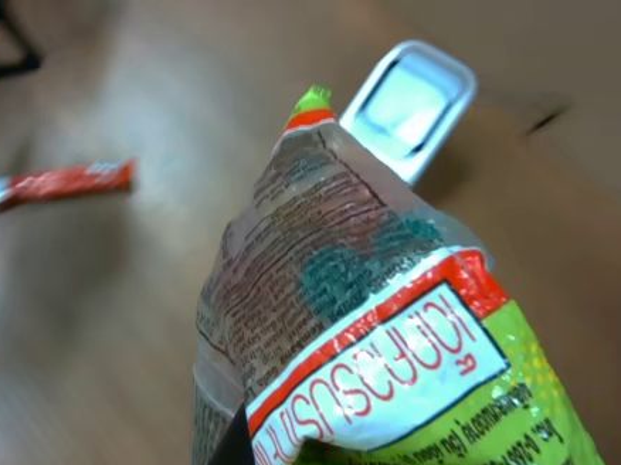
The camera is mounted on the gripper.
the packet @ column 369, row 342 lateral offset from jaws (centimeters; positive means left)	-1.5
distance from camera to the packet @ column 369, row 342 (centimeters)	7.0
Own-frame vertical fingertip shift toward the packet @ column 369, row 342	up
